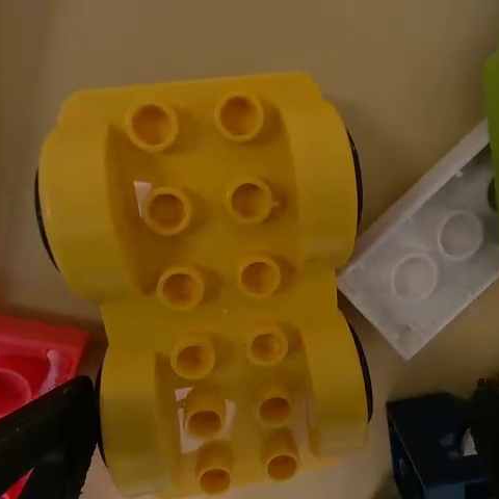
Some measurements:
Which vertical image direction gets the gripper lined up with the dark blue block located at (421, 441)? Down
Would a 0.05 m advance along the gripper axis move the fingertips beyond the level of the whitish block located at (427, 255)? Yes
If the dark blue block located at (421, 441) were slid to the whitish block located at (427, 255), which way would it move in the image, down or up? Up
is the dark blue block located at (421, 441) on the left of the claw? No
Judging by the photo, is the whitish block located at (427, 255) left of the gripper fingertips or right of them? Right
